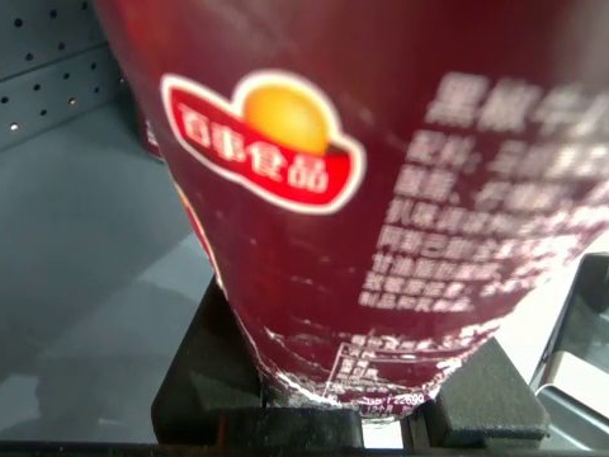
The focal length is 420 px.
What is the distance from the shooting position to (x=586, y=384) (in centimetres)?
40.7

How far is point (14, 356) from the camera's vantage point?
0.725 feet

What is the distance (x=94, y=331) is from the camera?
24.4cm

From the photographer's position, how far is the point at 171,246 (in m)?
0.300

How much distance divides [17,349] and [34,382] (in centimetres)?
2.2

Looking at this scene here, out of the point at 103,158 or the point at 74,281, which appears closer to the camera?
the point at 74,281

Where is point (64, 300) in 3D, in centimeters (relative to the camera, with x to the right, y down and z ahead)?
(-14.9, 4.4, 24.9)

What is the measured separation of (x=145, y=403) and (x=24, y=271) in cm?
11.3

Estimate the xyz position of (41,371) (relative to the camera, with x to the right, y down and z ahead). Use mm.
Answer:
(-145, 79, 221)

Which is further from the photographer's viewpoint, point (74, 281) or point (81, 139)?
point (81, 139)

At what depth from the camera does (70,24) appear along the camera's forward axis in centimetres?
28.7

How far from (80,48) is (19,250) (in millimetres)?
158

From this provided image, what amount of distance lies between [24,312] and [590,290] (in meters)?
0.558

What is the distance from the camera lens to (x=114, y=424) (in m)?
0.218

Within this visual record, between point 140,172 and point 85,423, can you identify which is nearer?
point 85,423

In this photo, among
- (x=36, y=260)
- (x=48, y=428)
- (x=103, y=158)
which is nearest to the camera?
(x=48, y=428)

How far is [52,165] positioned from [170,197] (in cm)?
8.9

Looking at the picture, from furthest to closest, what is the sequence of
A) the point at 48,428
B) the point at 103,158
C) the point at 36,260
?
the point at 103,158 > the point at 36,260 > the point at 48,428

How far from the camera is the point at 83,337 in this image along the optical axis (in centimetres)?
24.0

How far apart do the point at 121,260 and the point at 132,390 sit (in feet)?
0.293

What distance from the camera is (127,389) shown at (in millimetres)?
232

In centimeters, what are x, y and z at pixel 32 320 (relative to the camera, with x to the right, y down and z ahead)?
(-16.0, 5.4, 23.5)

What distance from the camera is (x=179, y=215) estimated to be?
319 mm
